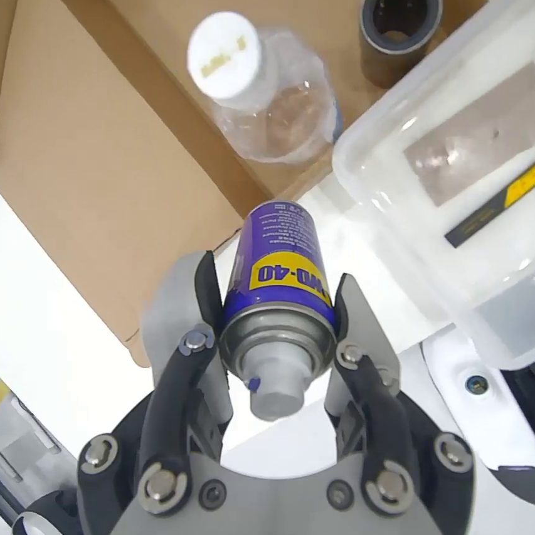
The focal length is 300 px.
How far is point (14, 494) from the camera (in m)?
2.172
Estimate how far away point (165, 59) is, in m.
0.285
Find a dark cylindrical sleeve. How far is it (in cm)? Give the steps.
Position in the image: (399, 18)
Edge pixels: (359, 19), (434, 36)
Apparent span = sqrt((434 - 359)^2 + (36 - 19)^2) = 77 px
Physical span: about 4.8 cm
Depth = focal length * physical span / apparent span = 300 * 4.8 / 77 = 18.7 cm
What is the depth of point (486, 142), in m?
0.245
